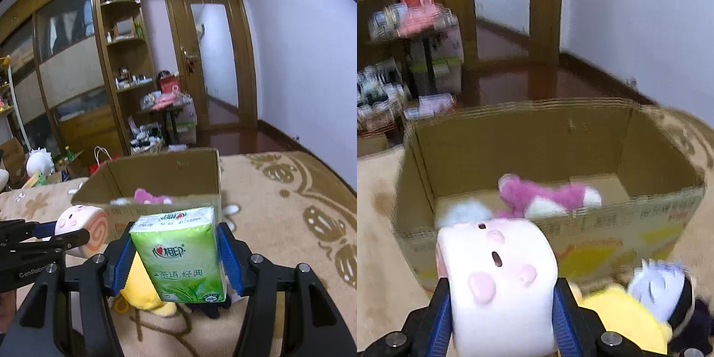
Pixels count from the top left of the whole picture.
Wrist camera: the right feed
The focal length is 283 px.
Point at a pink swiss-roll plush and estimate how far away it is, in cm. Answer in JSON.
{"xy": [502, 293], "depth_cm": 10.6}
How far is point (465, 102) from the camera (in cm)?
149.3
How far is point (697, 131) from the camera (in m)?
0.463
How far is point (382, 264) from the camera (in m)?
0.276
